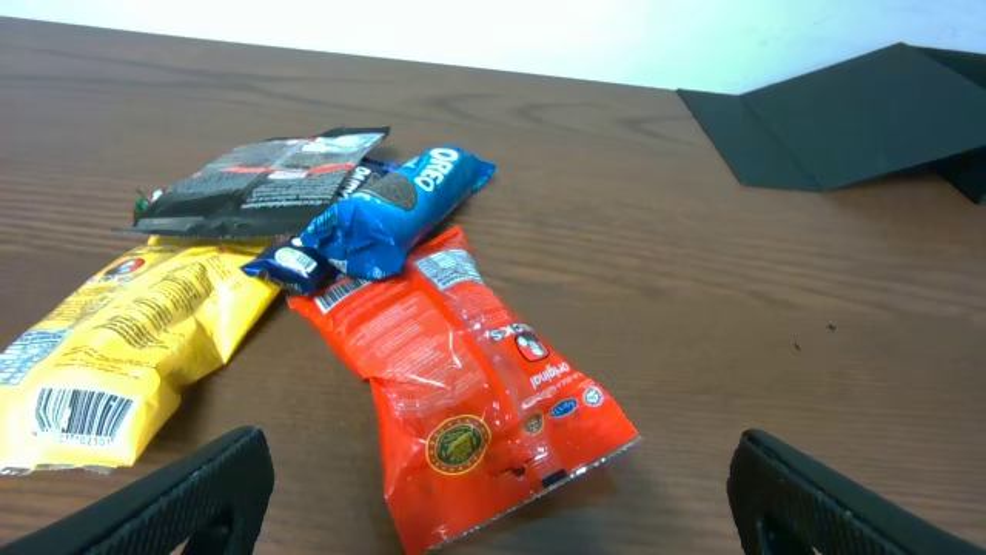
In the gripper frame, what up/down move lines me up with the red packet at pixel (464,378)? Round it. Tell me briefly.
It's 7 centimetres down.
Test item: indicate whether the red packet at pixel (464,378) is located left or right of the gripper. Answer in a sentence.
Aligning the TCP with the red packet at pixel (464,378) requires a shift to the left.
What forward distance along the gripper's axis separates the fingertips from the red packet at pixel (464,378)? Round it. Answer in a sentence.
The along-axis distance from the fingertips to the red packet at pixel (464,378) works out to 11 centimetres.
